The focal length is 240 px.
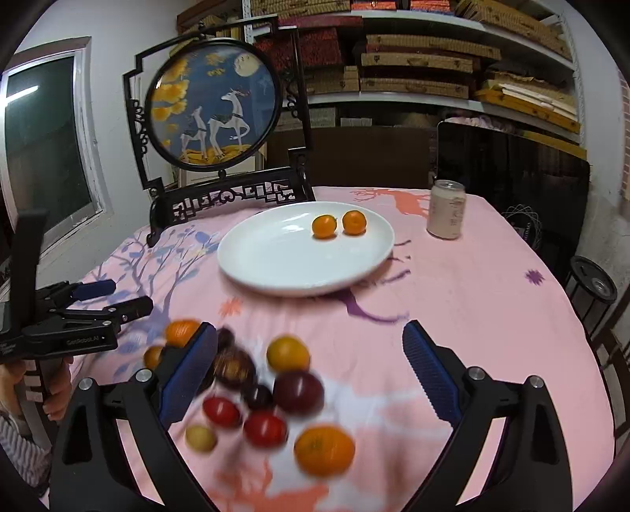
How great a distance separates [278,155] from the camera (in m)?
1.20

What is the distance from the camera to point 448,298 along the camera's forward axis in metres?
0.25

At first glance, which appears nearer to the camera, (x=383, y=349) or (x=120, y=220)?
(x=383, y=349)

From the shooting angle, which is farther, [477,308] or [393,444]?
[477,308]

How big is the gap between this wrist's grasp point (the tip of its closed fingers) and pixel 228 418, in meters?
0.11

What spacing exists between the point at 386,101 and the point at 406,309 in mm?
1086

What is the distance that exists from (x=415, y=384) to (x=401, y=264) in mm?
179

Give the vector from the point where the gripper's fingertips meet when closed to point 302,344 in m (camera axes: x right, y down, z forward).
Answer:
(-0.009, 0.039, 0.070)

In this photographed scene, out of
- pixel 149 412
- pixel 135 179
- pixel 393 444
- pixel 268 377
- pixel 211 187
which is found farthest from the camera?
pixel 135 179

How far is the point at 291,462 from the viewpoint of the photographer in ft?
0.42

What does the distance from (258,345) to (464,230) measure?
398 mm

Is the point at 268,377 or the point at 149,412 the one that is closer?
the point at 149,412

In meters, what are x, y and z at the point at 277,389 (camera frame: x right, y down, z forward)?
(-0.026, 0.098, 0.160)

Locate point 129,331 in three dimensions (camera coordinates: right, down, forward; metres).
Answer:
(-0.242, 0.098, 0.242)

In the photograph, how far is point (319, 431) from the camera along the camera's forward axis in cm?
12.6

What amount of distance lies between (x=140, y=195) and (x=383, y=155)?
1397 mm

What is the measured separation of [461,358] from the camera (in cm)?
18.2

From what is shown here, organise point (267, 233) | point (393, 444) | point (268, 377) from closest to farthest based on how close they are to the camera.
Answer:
point (393, 444) → point (268, 377) → point (267, 233)

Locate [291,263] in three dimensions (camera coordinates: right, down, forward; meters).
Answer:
(-0.029, 0.008, 0.343)

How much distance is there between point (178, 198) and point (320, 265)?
1.292 ft

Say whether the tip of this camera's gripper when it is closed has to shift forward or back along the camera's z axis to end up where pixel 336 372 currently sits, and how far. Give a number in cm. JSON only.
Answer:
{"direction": "forward", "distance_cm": 6.7}

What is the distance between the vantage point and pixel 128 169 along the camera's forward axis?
1.05m

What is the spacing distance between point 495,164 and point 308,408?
1173 millimetres

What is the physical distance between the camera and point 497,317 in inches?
8.24

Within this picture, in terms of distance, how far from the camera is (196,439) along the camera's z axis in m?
0.13

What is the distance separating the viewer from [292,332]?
240 millimetres

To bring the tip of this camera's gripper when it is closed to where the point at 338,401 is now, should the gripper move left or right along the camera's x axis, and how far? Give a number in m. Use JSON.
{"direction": "right", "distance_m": 0.021}
